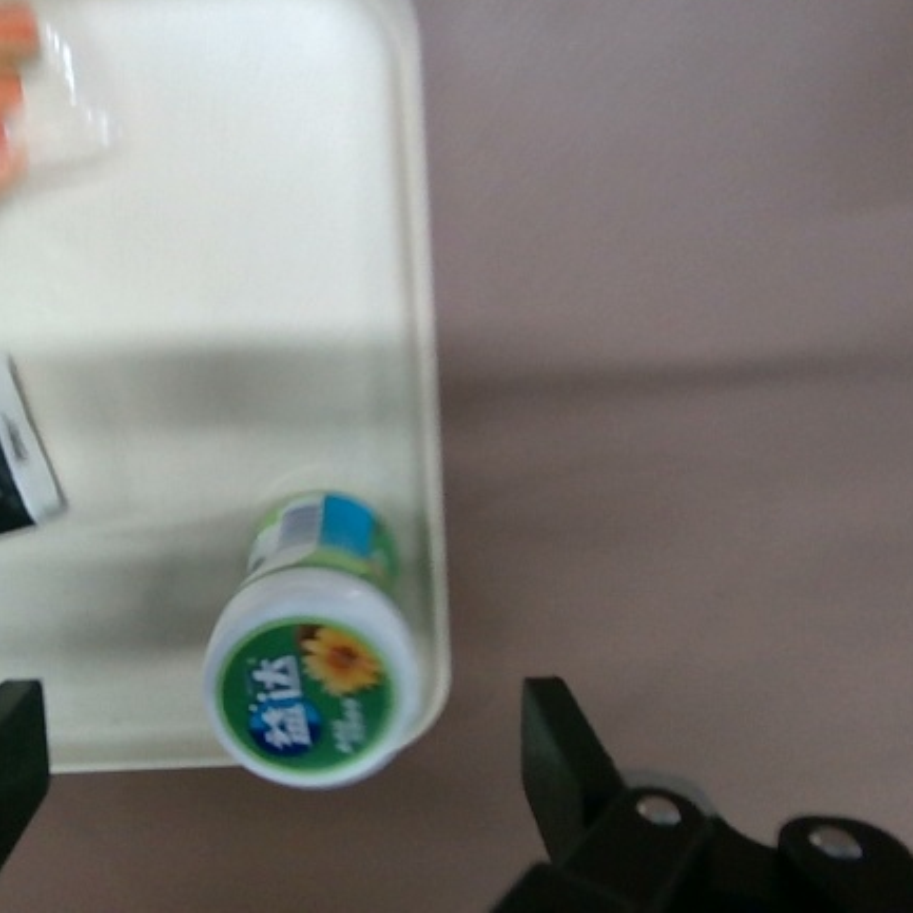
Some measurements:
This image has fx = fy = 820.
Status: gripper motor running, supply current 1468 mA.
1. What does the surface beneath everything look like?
A plain brownish-mauve surface
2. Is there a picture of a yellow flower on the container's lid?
Yes, there is.
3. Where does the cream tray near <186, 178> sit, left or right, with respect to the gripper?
left
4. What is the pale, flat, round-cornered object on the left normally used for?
Holding or carrying items
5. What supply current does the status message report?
The reported supply current is 1468 mA.
